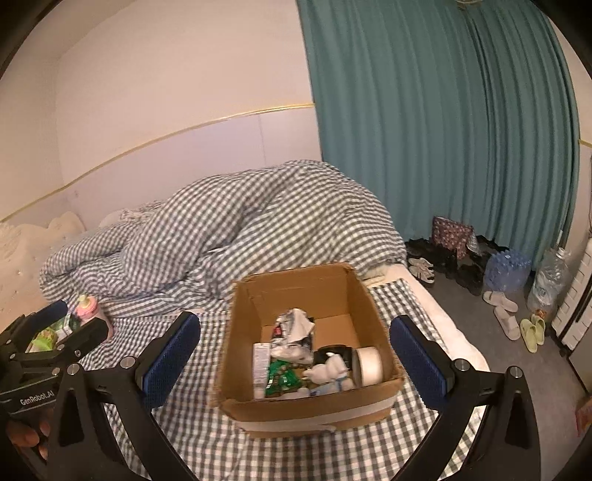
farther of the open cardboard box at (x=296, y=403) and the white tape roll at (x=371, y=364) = The white tape roll.
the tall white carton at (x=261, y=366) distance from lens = 37.1 centimetres.
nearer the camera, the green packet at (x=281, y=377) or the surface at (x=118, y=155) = The green packet at (x=281, y=377).
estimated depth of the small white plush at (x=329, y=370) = 32.2 centimetres.
